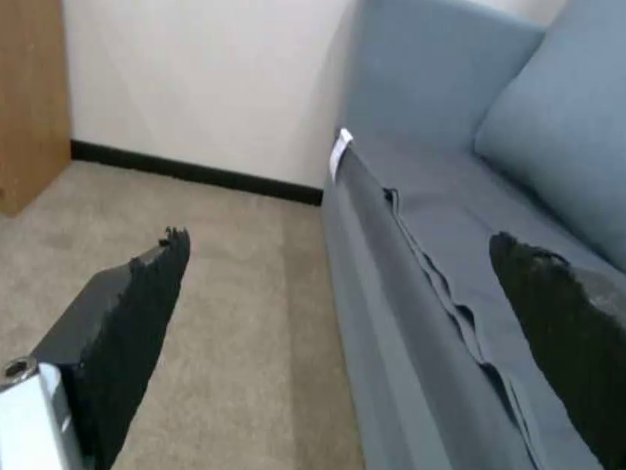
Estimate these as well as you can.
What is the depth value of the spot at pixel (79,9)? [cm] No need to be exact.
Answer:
104 cm
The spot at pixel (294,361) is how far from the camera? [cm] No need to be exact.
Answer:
76 cm
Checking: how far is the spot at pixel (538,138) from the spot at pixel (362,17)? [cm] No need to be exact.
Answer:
51 cm
